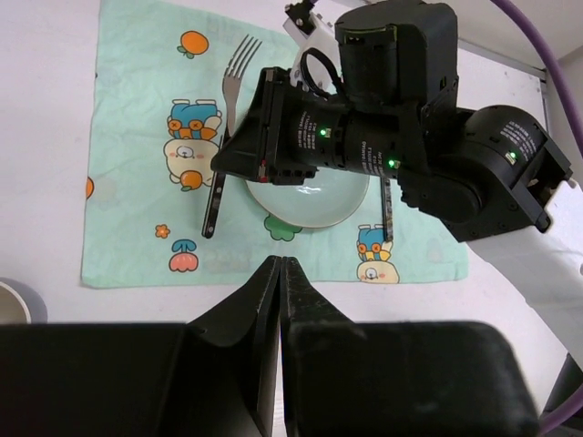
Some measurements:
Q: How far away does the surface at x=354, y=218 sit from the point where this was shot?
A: 51.8 centimetres
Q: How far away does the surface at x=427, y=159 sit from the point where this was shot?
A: 22.9 centimetres
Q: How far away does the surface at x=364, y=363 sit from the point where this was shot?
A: 3.2 centimetres
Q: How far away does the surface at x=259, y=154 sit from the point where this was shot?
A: 31.3 centimetres
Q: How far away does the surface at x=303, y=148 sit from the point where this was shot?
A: 30.1 centimetres
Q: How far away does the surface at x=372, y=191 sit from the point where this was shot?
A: 53.8 centimetres
